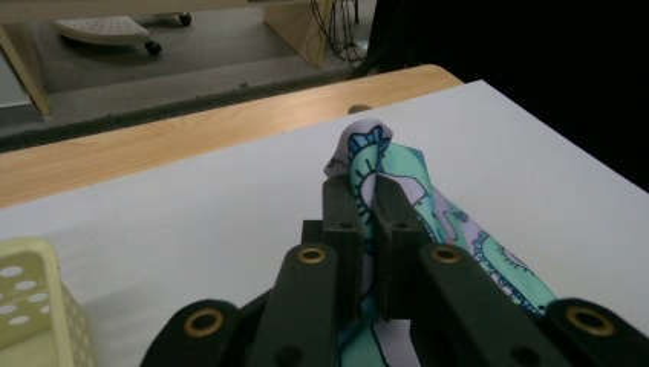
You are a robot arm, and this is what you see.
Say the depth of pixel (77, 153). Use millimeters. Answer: About 349 millimeters from the camera.
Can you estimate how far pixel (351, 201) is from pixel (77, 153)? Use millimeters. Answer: Approximately 373 millimeters.
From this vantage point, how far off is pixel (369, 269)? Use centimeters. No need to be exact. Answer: It's about 9 centimeters away.
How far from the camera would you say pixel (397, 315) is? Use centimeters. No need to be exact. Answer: Depth: 8 centimeters.
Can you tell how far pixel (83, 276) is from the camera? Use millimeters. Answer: That's 250 millimeters.
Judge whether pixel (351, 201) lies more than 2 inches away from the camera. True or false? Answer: true
